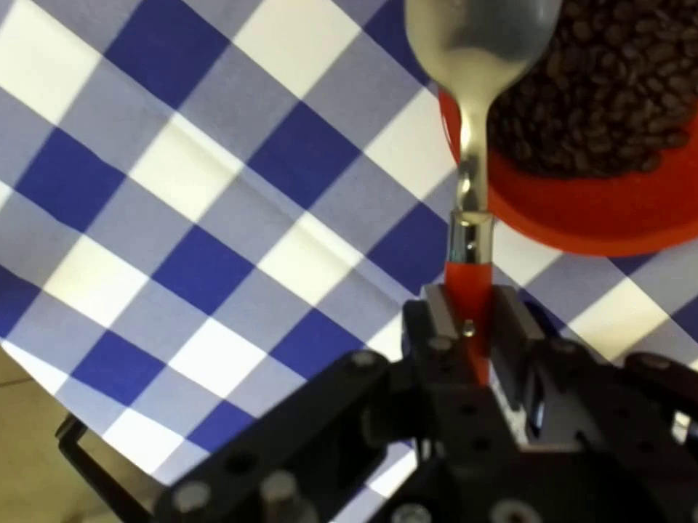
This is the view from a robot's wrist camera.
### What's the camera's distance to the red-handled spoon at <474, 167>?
around 15.4 cm

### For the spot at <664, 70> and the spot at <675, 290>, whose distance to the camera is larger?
the spot at <675, 290>

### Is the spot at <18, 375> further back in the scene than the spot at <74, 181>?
yes

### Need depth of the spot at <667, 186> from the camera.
around 24.7 cm

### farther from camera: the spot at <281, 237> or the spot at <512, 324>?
the spot at <281, 237>

